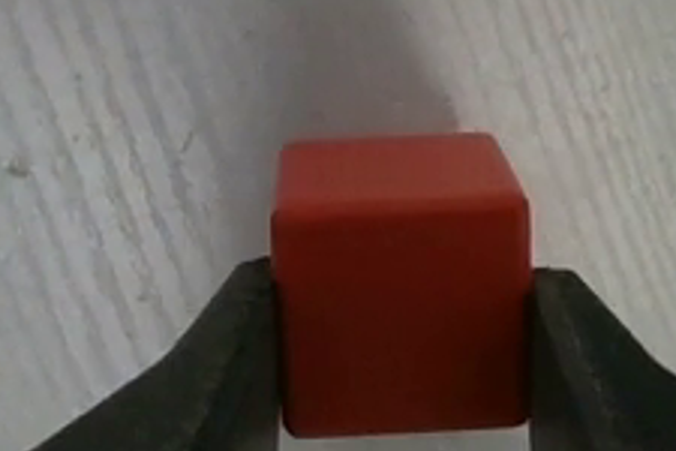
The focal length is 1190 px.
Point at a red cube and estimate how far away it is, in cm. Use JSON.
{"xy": [398, 236], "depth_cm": 12.9}
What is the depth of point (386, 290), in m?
0.131
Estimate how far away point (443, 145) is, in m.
0.155
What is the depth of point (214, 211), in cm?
17.5
